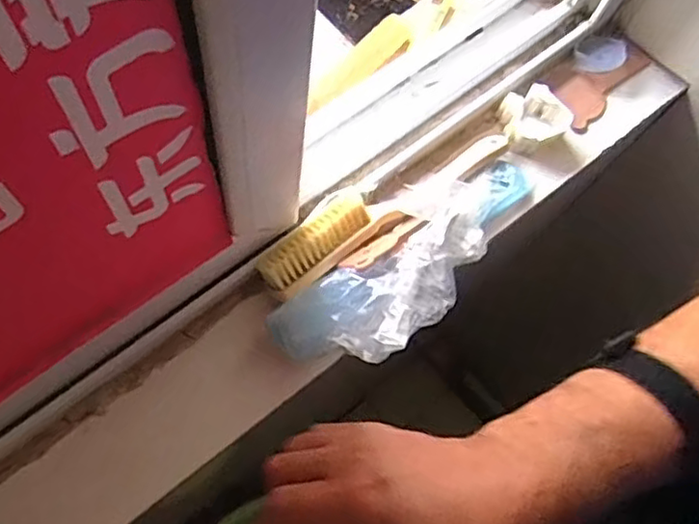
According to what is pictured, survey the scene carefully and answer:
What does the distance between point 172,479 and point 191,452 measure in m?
0.023

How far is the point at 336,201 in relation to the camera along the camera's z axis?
0.520 metres

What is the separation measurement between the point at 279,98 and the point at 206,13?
104mm

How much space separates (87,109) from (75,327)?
240mm

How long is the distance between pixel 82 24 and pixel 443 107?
433 millimetres

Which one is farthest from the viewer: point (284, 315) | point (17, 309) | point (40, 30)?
point (284, 315)

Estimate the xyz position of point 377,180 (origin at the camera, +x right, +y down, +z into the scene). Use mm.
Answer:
(22, -68, 540)

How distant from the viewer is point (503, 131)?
587 mm

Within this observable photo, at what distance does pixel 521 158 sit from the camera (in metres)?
0.597

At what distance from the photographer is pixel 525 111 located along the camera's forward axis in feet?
1.933

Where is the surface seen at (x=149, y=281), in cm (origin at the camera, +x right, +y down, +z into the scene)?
(-14.3, 1.4, 45.0)

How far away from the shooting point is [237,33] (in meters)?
0.266

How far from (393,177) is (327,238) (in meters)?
0.097

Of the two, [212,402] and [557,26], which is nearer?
[212,402]

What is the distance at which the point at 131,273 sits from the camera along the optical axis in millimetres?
442

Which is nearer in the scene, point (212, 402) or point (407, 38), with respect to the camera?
point (212, 402)

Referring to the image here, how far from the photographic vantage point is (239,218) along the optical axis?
0.433 meters

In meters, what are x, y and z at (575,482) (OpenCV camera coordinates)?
(0.110, 0.109, 0.351)

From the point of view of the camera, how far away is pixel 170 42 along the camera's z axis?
24.8cm

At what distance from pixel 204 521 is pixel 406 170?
0.670 m

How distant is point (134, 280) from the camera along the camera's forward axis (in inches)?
17.51

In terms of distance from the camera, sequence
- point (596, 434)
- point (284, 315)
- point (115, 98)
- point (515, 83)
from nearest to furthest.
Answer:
point (115, 98) < point (596, 434) < point (284, 315) < point (515, 83)

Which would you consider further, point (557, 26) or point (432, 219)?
point (557, 26)
